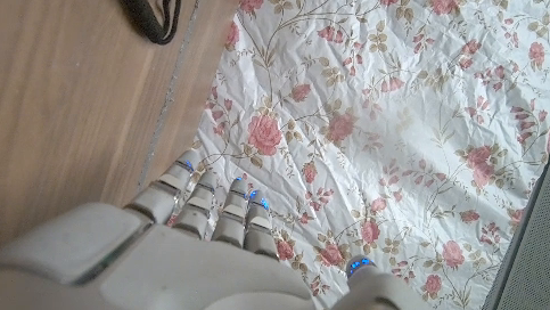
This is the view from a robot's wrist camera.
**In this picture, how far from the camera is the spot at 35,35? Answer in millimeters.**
101 mm.

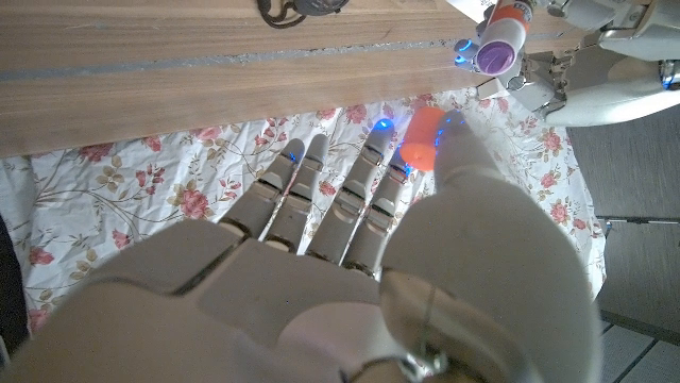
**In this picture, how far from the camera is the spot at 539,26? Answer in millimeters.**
460 mm.

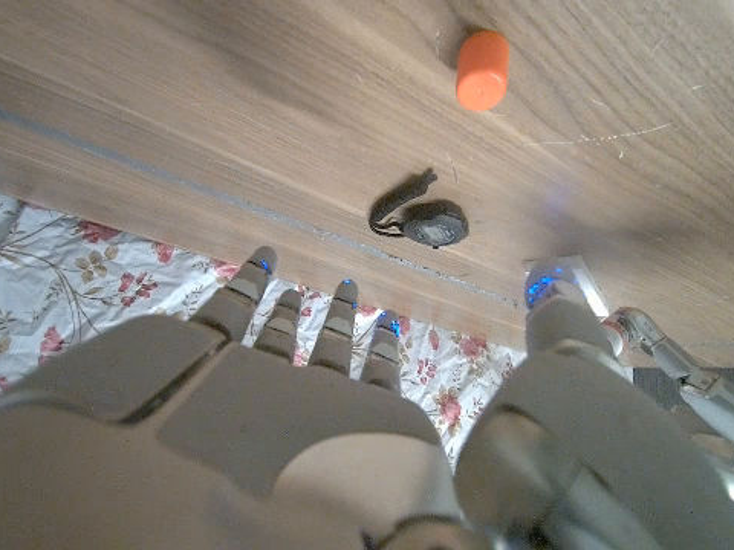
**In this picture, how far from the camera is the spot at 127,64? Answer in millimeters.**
244 mm.

